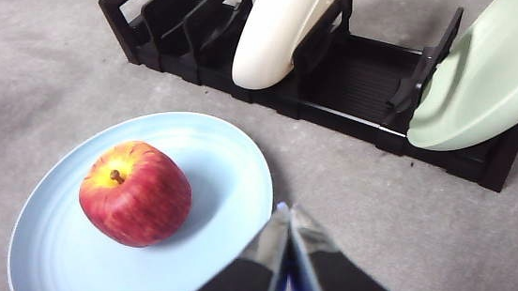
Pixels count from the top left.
narrower than 110 mm, the apple at (134, 191)? Answer: yes
Find the distance between the plate at (221, 186) and the apple at (134, 191). Measure in millimeters. Use a full sentence. Answer: Between the plate at (221, 186) and the apple at (134, 191), the distance is 89 mm.
Give the depth of the plate at (221, 186) relative to the camera. Measure in millimeters. Use a full sentence. Answer: The plate at (221, 186) appears at a camera distance of 356 mm.
Depth to the apple at (134, 191), please. Measure in millimeters. Use a full sentence. Answer: The photo places the apple at (134, 191) at a depth of 279 mm.
